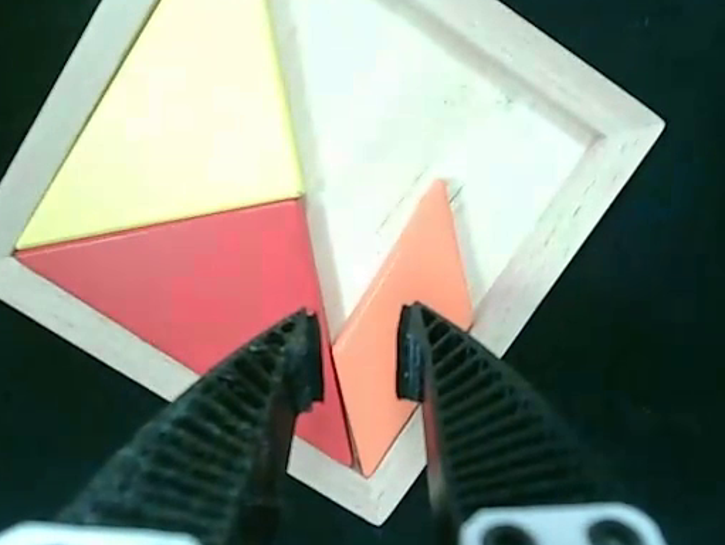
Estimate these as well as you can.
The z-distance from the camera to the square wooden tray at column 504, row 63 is 0.155 m.
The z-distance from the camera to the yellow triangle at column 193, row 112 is 0.154 m.
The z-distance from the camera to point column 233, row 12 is 0.151 m.
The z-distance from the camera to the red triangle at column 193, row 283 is 0.161 m.
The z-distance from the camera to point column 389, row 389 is 0.165 m.
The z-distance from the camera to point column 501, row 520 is 0.081 m.
